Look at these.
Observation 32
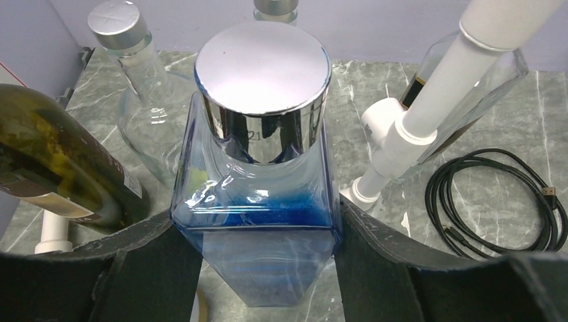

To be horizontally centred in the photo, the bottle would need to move right.
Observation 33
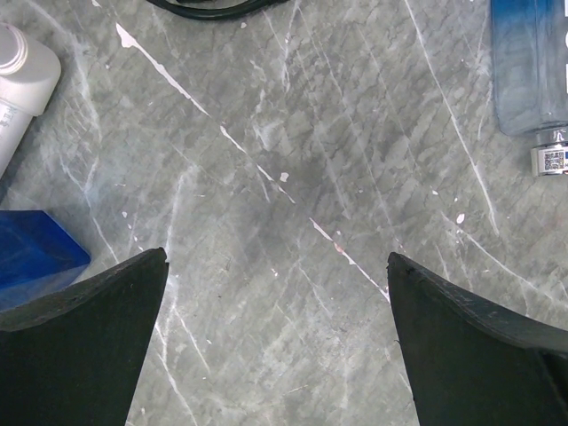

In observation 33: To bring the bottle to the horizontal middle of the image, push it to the left.
